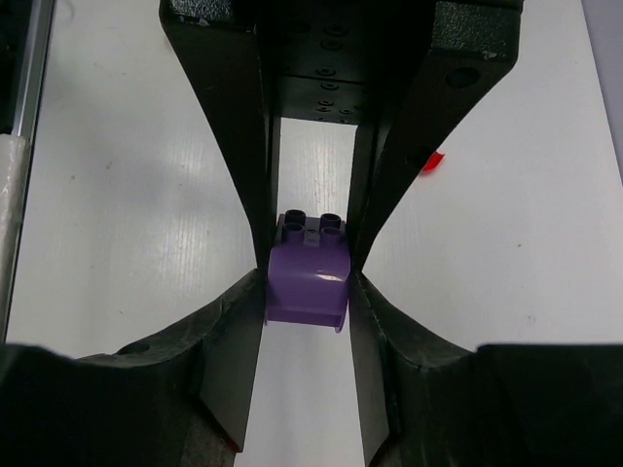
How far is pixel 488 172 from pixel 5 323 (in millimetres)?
552

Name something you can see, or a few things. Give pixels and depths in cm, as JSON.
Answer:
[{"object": "purple lego", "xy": [310, 282], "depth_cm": 14.7}]

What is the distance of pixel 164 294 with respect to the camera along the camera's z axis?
39.9 cm

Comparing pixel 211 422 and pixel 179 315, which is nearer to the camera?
pixel 211 422

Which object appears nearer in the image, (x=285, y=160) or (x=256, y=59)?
(x=256, y=59)

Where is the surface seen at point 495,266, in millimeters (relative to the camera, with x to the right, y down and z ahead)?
(200, 39, 432)

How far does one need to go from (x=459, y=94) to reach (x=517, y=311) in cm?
39.3

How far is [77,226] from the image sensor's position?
40.9cm

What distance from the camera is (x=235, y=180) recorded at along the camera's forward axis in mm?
130

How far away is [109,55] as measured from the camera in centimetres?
46.0

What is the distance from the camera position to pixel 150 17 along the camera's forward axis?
0.476 metres

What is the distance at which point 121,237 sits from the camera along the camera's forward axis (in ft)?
1.345

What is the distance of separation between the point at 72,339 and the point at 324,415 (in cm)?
26.6

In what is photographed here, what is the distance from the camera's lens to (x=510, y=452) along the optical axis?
0.029 metres

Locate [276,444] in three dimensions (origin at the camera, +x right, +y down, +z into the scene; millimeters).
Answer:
(-42, 209, 374)

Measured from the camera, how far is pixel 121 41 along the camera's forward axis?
466mm

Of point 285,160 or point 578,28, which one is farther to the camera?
point 578,28
